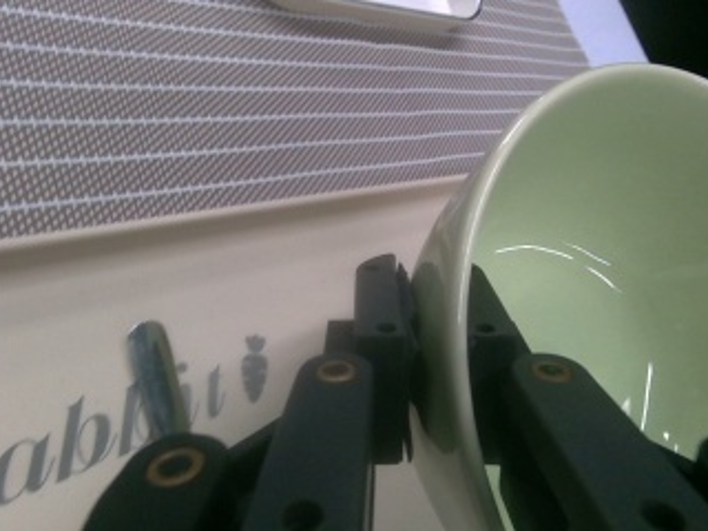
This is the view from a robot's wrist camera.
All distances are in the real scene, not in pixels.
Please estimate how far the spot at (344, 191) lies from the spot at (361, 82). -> approximately 2.8 in
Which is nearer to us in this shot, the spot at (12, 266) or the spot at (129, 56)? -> the spot at (12, 266)
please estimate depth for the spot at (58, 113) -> approximately 5.7 in
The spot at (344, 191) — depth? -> approximately 6.9 in
